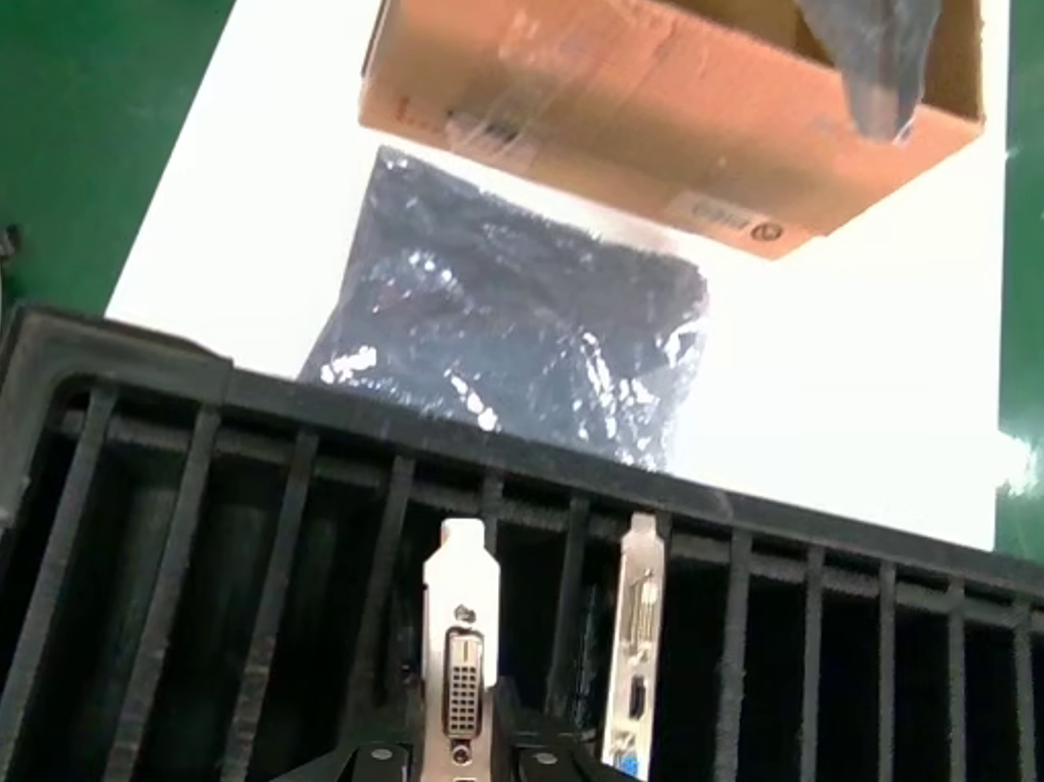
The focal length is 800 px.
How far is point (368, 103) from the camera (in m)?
0.48
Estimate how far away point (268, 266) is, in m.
0.47
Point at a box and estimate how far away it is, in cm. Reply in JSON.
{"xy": [620, 56], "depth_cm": 40.6}
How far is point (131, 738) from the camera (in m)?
0.26
